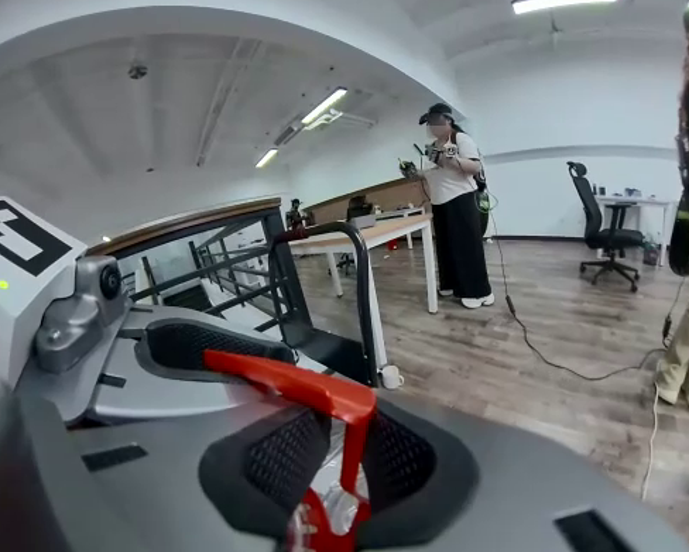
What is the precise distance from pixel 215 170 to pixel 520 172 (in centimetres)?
741.7

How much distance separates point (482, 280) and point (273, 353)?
5.806ft

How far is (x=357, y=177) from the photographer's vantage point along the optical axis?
5163mm

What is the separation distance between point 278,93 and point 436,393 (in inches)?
194.97

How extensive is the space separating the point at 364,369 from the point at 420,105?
4.827m

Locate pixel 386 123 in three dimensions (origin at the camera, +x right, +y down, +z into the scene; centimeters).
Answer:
(91.3, -333.5, 407.0)

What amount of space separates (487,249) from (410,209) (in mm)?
1726

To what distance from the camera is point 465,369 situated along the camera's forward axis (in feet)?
3.207

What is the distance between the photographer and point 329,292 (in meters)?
2.647

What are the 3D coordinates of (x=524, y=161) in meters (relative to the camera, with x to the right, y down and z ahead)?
(2.909, -1.880, 2.626)

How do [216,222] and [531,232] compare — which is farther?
[531,232]

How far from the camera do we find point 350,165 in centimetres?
516.9

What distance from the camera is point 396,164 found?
4.336 meters

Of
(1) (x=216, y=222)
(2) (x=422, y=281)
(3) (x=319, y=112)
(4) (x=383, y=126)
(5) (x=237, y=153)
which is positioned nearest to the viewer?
(1) (x=216, y=222)

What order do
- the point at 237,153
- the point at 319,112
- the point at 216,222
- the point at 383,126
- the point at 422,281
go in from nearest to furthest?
the point at 216,222 < the point at 422,281 < the point at 319,112 < the point at 383,126 < the point at 237,153

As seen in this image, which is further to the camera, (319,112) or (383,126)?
(383,126)

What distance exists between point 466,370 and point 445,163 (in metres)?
1.379

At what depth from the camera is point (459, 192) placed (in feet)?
4.826

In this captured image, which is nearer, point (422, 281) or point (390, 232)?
point (390, 232)

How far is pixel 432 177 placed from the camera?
155.4cm

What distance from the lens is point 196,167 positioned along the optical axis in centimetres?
511.1

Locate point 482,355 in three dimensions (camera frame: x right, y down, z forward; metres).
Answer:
(0.777, 0.438, 1.032)

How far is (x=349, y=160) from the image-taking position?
16.845 feet
